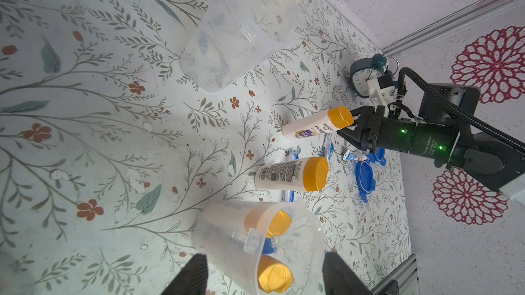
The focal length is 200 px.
Measured from the fingertips, the white bottle near (330, 120) is 9 inches away.
From the fingertips, the distance to the yellow-orange cap near (315, 174) comes to 5 inches.
